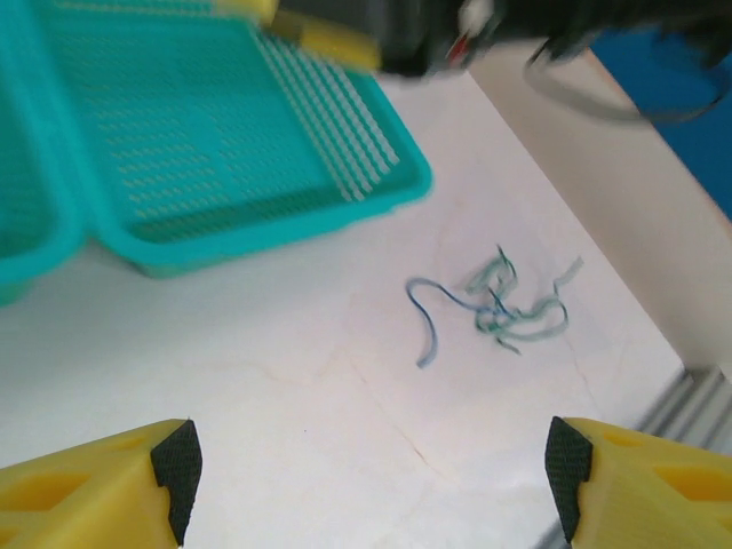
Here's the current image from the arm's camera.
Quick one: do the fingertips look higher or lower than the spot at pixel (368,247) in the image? Lower.
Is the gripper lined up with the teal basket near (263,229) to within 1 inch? Nope.
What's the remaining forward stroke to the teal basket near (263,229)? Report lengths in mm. 202 millimeters.
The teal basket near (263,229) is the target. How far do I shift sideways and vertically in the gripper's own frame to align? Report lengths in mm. 69 millimeters left; 27 millimeters down.
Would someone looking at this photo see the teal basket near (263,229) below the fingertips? Nope.
